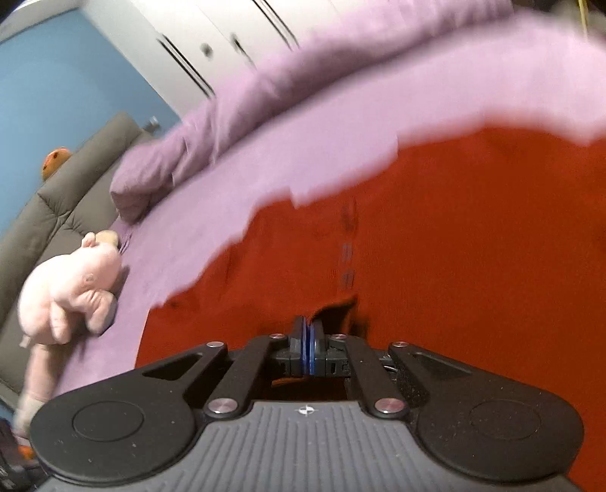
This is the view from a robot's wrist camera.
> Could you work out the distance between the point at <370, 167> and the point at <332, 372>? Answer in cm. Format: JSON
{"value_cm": 27.8}
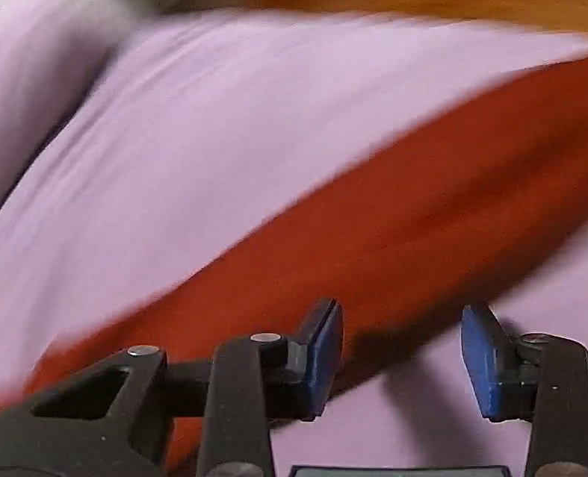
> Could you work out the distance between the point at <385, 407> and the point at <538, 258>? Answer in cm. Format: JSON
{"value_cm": 7.2}
